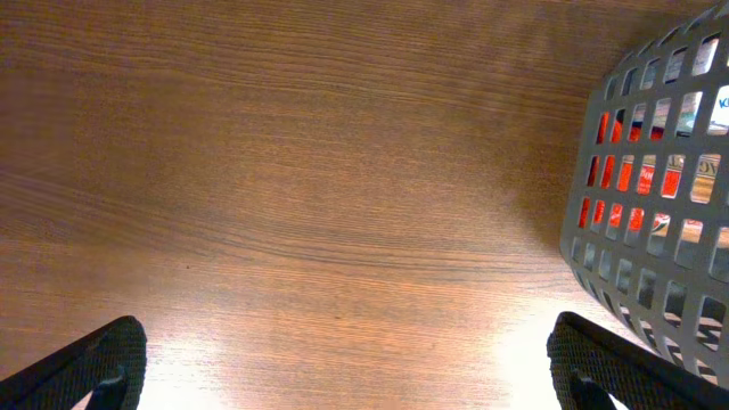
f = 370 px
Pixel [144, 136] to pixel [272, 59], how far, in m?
~0.145 metres.

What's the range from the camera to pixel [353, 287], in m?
~0.376 metres.

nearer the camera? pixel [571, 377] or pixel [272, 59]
Pixel [571, 377].

